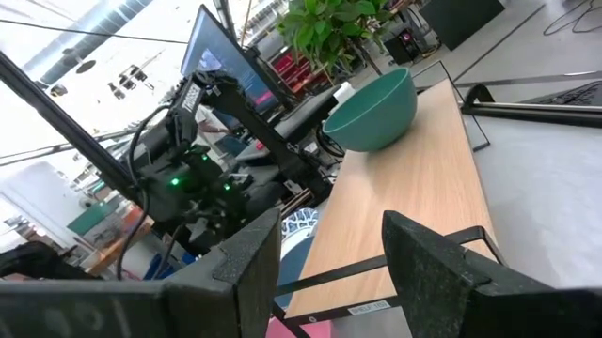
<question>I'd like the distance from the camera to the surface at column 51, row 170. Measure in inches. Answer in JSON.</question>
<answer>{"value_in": 145.5}</answer>
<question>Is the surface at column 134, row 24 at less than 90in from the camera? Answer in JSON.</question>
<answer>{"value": false}</answer>
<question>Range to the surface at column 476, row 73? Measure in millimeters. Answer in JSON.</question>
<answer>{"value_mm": 3122}</answer>
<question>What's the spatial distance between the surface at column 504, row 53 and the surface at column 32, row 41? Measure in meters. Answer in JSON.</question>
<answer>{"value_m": 5.294}</answer>
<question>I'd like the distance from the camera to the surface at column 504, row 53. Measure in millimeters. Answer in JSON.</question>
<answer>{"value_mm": 3020}</answer>
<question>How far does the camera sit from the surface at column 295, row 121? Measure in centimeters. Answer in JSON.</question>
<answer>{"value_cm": 143.6}</answer>
